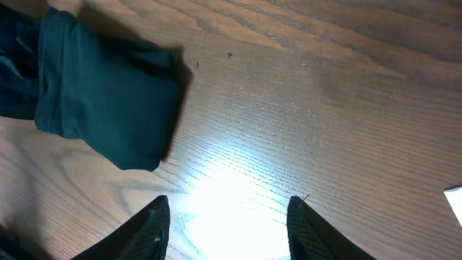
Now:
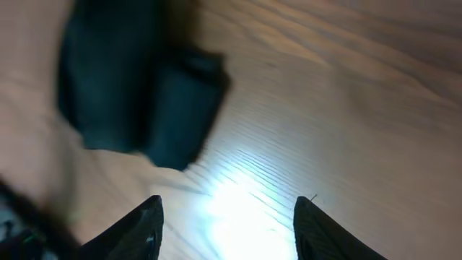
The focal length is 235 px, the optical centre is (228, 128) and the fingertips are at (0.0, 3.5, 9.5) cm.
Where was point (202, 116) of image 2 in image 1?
[165, 113]
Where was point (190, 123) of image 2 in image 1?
[153, 121]
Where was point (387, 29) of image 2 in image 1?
[336, 8]
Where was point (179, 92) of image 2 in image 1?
[137, 91]
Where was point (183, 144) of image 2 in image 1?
[149, 143]
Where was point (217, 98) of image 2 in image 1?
[179, 93]
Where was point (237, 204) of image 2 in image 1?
[214, 198]
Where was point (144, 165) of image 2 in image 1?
[113, 169]
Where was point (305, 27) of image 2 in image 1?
[258, 12]
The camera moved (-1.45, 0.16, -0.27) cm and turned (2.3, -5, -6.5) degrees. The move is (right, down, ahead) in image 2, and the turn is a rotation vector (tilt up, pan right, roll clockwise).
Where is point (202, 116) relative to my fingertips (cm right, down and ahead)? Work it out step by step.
In image 1: (165, 113)
Lens distortion: small
Without the rotation = (165, 113) rotated by (-2.3, 5, 6.5) degrees = (188, 117)
Shift in x = 188 - 202 = -14 px
Pixels from centre = 188 - 228 = -40 px
Depth = (focal length * move right - pixels from centre * move ahead) / shift = (235 * (-1.45) - (-40) * (-0.27)) / (-14) = (-340.75 - 10.8) / (-14) = -351.55 / (-14) = 25.1 cm
Right of the camera = (x - centre x) * depth / focal length = (202 - 228) * 25.1 / 235 = -2.8 cm
Down from the camera = (y - centre y) * depth / focal length = (116 - 128) * 25.1 / 235 = -1.3 cm
Offset = (right, down, depth) - fingertips = (-2.8, -1.3, 25.1) - (0.0, 3.5, 9.5) = (-2.8, -4.8, 15.6) cm
Between the fingers? no
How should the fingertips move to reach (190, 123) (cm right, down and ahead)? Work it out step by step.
In image 1: (153, 121)
Lens distortion: small
Without the rotation = (153, 121) rotated by (-2.3, 5, 6.5) degrees = (176, 123)
Shift in x = 176 - 190 = -14 px
Pixels from centre = 176 - 228 = -52 px
Depth = (focal length * move right - pixels from centre * move ahead) / shift = (235 * (-1.45) - (-52) * (-0.27)) / (-14) = (-340.75 - 14.04) / (-14) = -354.79 / (-14) = 25.3 cm
Right of the camera = (x - centre x) * depth / focal length = (190 - 228) * 25.3 / 235 = -4.1 cm
Down from the camera = (y - centre y) * depth / focal length = (123 - 128) * 25.3 / 235 = -0.5 cm
Offset = (right, down, depth) - fingertips = (-4.1, -0.5, 25.3) - (0.0, 3.5, 9.5) = (-4.1, -4.0, 15.8) cm
Between the fingers? no
